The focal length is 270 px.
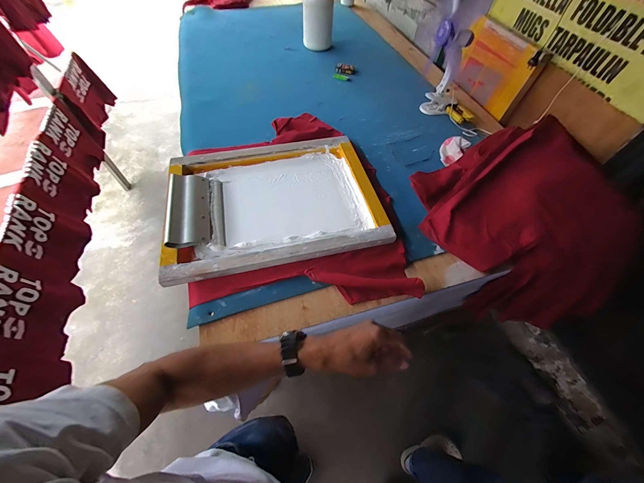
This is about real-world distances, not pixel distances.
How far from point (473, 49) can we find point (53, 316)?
2.123 meters

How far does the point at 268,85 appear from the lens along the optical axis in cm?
122.8

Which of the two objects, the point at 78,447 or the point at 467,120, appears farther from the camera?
the point at 467,120

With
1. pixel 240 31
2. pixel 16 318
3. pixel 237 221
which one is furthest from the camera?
pixel 240 31

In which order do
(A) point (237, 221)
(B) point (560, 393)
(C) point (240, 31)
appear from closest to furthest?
(A) point (237, 221)
(B) point (560, 393)
(C) point (240, 31)

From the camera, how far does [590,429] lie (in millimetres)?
1220

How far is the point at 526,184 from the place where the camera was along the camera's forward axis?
74.2cm

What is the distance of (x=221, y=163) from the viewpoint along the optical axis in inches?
35.89

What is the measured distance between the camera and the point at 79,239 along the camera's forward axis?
125.5 centimetres

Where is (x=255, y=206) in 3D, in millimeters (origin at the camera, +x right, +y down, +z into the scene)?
(-208, -110, 844)

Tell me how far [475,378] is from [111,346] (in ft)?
6.242

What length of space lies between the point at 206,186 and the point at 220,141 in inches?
12.90

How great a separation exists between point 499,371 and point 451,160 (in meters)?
1.143

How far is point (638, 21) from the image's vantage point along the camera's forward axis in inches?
31.02

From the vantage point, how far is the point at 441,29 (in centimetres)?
93.6

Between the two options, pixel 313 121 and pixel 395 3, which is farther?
pixel 395 3

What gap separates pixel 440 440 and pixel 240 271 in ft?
4.095

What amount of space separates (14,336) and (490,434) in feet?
6.243

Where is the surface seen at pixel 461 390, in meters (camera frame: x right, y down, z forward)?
(0.711, 0.759, 1.374)

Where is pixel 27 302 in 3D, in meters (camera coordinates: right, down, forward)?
(-1.063, 0.220, 0.975)

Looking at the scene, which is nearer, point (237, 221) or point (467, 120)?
point (237, 221)

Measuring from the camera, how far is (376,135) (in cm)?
105.3

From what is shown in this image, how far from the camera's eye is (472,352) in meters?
1.422
